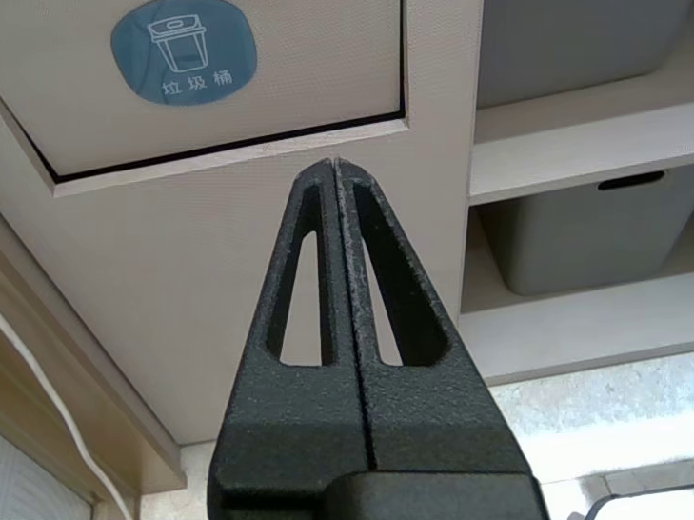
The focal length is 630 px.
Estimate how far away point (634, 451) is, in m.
0.84
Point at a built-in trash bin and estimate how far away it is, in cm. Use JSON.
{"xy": [585, 236], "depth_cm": 85.1}
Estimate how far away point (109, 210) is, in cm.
54.3
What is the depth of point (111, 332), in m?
0.69
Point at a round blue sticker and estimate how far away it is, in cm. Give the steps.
Pixel: (184, 48)
Edge pixels: (118, 67), (252, 33)
Size in pixels = sqrt((252 - 118)**2 + (67 - 33)**2) = 138 px
Physical size ~ 9.8 cm
Depth = focal length * physical size / size in pixels = 630 * 9.8 / 138 = 44.7 cm
